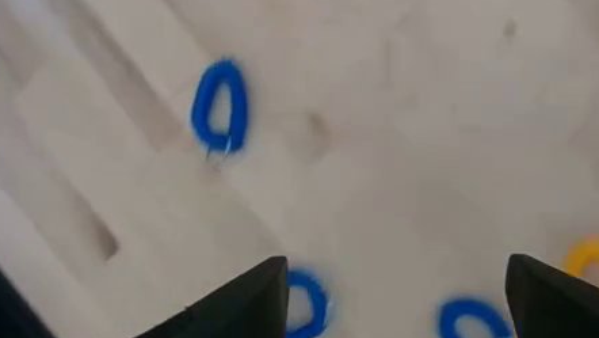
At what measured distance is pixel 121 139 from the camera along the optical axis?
0.332 m

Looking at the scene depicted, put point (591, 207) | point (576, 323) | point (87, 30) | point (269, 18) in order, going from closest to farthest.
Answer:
1. point (576, 323)
2. point (591, 207)
3. point (269, 18)
4. point (87, 30)

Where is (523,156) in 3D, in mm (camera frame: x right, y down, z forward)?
(140, -8, 260)

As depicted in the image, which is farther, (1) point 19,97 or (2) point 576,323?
(1) point 19,97

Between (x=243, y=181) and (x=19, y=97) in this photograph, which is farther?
(x=19, y=97)

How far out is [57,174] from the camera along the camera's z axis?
34.7cm

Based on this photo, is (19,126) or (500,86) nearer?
(500,86)

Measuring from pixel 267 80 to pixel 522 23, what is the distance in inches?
6.46

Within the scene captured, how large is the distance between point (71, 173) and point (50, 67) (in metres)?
0.077

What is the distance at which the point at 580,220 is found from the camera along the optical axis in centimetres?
25.2

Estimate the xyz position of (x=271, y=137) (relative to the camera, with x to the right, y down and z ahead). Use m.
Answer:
(-0.018, -0.020, 0.302)

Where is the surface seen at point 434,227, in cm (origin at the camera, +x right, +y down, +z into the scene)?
(8.8, 3.8, 27.6)

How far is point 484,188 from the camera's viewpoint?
267 mm

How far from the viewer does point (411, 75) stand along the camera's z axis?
0.905 ft

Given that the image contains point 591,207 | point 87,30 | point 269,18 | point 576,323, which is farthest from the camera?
point 87,30

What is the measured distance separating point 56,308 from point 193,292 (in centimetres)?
11.6

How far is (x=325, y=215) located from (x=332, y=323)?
0.076 metres

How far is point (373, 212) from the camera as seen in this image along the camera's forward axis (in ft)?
0.940

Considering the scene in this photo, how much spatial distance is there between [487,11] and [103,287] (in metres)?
0.330

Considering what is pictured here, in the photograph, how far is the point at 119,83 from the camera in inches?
12.94

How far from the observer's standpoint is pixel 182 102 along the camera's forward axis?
1.041ft

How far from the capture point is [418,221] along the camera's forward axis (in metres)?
0.279

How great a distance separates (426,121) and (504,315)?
0.446ft
